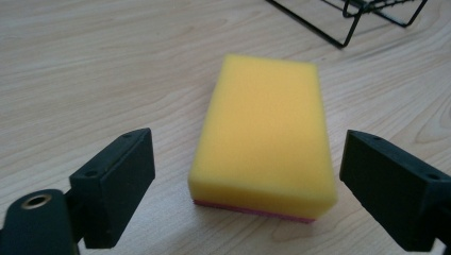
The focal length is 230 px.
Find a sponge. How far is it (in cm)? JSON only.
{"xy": [262, 172], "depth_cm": 11.1}
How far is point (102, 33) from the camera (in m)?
0.248
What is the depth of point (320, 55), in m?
0.231
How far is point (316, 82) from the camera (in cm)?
15.8
